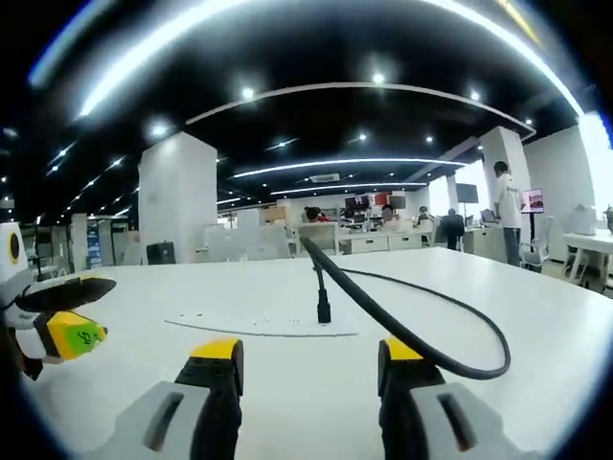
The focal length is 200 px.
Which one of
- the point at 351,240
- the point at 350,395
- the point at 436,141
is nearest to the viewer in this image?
the point at 350,395

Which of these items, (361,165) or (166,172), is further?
(361,165)

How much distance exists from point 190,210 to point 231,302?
2.76 meters

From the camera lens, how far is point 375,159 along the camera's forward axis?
464.2cm

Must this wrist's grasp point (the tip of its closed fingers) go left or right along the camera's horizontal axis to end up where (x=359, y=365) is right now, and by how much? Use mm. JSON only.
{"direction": "right", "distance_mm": 35}

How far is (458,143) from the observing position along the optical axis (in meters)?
3.58

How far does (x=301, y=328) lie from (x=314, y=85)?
2704mm

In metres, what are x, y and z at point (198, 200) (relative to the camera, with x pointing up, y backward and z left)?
(0.657, -2.756, 1.711)

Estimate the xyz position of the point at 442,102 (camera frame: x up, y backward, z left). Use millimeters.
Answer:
(2381, -2213, -2255)

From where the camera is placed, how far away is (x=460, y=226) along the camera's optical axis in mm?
1664

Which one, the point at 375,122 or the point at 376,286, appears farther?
the point at 375,122

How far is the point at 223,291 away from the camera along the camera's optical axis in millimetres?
424

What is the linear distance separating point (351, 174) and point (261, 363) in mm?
5637

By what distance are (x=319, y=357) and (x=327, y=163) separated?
5142 millimetres

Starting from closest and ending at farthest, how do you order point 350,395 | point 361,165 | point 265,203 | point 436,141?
point 350,395
point 436,141
point 361,165
point 265,203

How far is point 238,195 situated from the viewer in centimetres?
529.0

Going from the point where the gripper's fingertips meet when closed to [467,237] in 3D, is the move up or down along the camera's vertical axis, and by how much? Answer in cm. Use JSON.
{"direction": "up", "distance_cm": 13.2}

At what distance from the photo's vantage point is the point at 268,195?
17.764 ft

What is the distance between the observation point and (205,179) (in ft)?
9.54

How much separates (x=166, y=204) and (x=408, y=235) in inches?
124.84

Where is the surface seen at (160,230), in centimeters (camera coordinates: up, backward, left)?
(18.3, -234.2, 214.5)

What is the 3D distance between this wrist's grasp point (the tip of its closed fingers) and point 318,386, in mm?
62

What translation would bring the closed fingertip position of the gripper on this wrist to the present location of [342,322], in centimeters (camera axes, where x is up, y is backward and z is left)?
(-4.7, -11.8, -3.2)

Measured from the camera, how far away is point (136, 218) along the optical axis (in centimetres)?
240.7

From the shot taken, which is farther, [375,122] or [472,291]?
[375,122]

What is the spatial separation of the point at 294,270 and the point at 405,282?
34.0cm

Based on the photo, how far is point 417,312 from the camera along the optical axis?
9.46 inches
